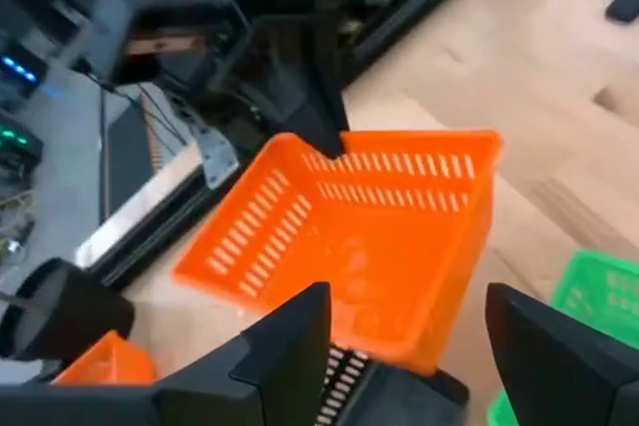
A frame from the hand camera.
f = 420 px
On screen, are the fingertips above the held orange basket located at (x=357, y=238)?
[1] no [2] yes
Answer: [1] no
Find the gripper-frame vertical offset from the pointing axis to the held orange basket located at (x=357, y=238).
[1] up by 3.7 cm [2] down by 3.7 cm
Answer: [2] down by 3.7 cm
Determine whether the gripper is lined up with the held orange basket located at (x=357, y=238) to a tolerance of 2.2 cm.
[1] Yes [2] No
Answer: [2] No
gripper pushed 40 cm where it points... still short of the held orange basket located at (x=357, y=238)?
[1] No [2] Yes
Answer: [1] No
